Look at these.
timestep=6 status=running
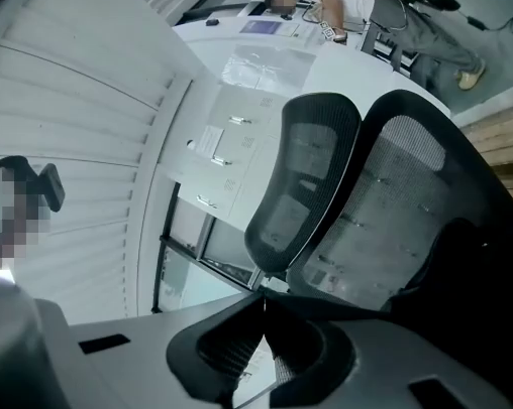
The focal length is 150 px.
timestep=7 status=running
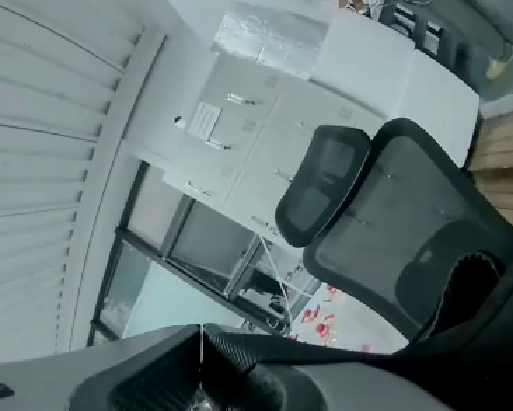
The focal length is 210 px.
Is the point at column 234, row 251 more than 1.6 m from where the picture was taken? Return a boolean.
True
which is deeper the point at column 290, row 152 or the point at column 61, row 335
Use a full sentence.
Between the point at column 290, row 152 and the point at column 61, row 335, the object deeper in the scene is the point at column 61, row 335.
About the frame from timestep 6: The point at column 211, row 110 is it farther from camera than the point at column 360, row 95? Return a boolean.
True
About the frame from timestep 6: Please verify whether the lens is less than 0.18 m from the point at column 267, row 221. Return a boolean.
False
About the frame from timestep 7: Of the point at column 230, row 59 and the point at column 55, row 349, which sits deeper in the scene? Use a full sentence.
For the point at column 230, row 59 versus the point at column 55, row 349, the deeper object is the point at column 55, row 349.
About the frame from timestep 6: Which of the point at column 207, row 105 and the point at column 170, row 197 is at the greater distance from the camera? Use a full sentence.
Of the two, the point at column 207, row 105 and the point at column 170, row 197, the farther is the point at column 170, row 197.
